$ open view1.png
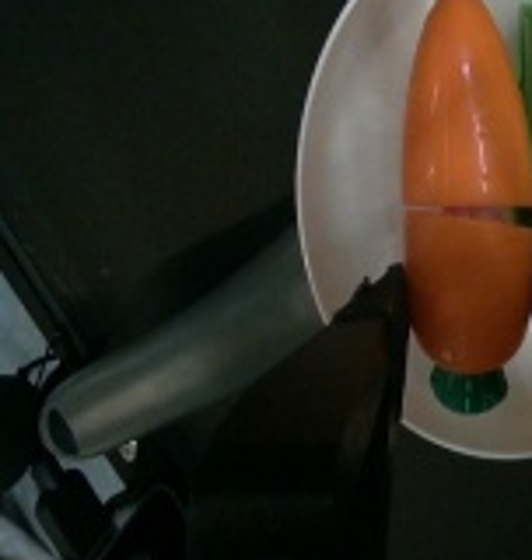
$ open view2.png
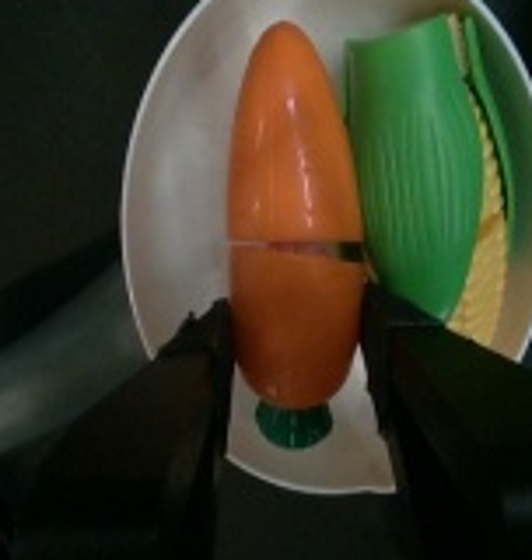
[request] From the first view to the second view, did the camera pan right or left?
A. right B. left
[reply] A. right
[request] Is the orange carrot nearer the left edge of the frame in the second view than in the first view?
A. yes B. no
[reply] A. yes
